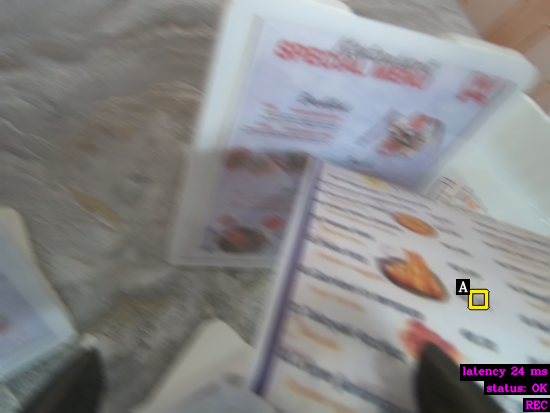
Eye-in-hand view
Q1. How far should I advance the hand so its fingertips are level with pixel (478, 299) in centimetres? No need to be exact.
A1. 3

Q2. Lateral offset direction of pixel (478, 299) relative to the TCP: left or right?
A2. right

